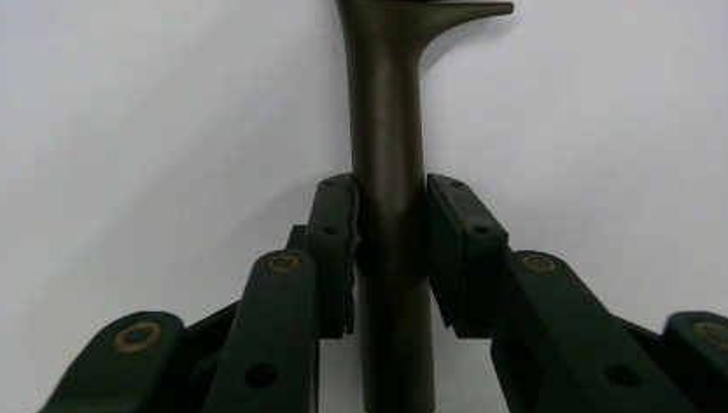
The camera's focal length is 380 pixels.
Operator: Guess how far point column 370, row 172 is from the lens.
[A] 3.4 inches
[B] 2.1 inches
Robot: A
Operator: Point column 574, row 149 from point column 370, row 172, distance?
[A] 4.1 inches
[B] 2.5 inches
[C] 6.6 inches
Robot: B
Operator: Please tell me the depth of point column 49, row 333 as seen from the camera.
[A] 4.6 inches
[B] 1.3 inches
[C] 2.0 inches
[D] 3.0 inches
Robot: A
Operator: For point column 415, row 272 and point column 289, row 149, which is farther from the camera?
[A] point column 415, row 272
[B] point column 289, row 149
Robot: B
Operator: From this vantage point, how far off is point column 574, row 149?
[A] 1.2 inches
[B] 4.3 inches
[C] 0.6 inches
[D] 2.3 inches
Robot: B
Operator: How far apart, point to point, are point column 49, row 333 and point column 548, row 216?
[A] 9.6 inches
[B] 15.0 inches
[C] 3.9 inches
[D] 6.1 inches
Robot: D
